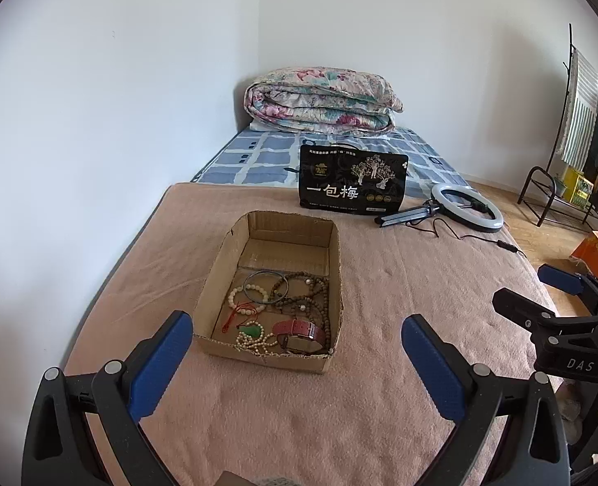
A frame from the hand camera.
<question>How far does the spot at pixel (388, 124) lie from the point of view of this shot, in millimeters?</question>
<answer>about 1081 millimeters</answer>
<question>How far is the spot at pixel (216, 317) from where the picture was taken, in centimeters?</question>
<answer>about 33.8 centimeters</answer>
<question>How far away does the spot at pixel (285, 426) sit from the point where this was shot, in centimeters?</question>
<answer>about 23.8 centimeters</answer>
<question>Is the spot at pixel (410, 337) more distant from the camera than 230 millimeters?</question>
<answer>no</answer>
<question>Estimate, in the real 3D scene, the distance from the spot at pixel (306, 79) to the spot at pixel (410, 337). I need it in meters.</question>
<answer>about 1.141 meters</answer>
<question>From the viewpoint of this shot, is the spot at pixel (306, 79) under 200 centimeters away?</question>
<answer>yes</answer>
